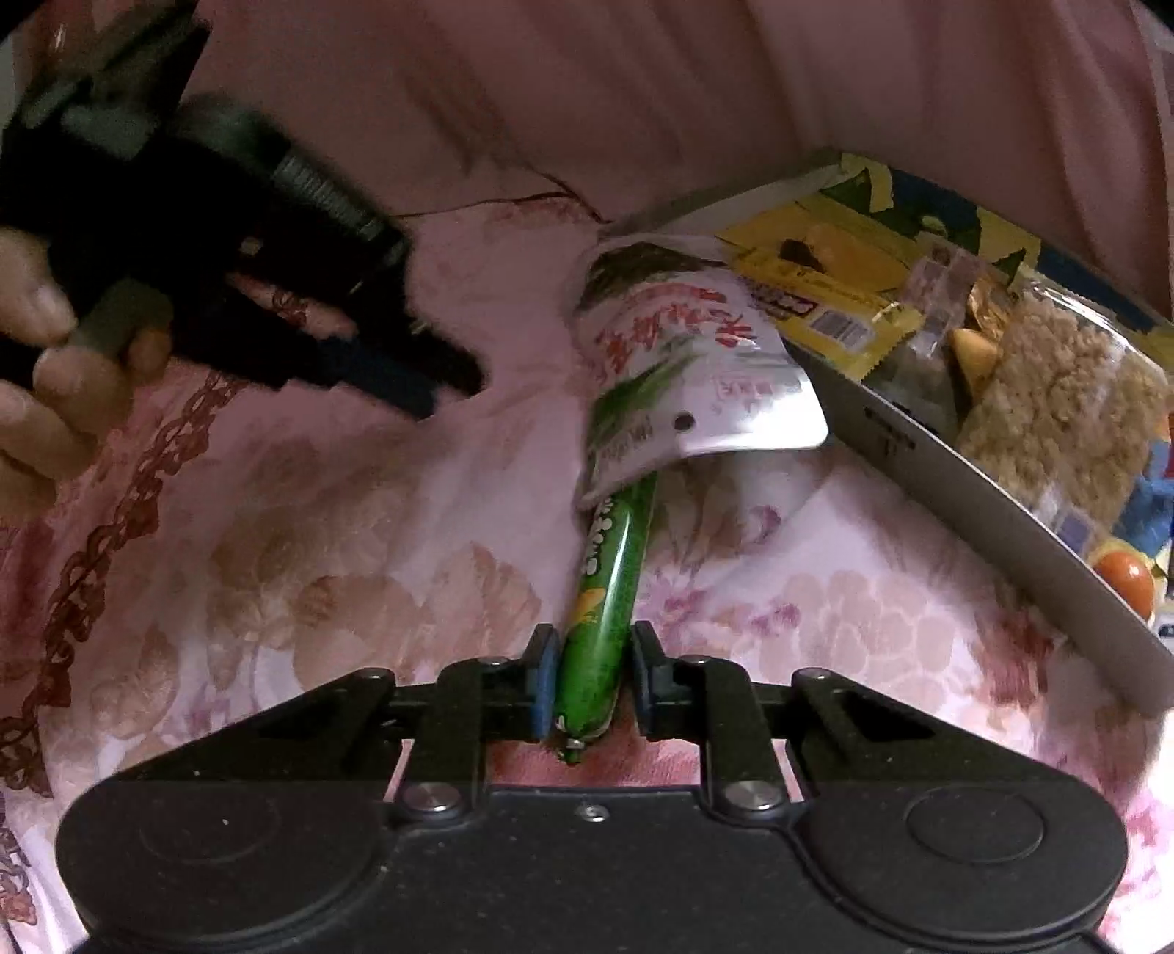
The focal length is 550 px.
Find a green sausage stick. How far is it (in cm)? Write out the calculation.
Pixel: (606, 624)
Opposite edges: (573, 611), (632, 622)
Apparent size = √((632 - 573)² + (622 - 611)²) = 60 px
Real size ≈ 1.5 cm
Depth = focal length × real size / apparent size = 550 × 1.5 / 60 = 13.8 cm
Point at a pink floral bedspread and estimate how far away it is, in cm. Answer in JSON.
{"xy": [353, 558], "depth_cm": 19.7}
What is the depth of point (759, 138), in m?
0.348
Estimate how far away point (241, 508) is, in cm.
21.6
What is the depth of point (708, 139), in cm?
36.4
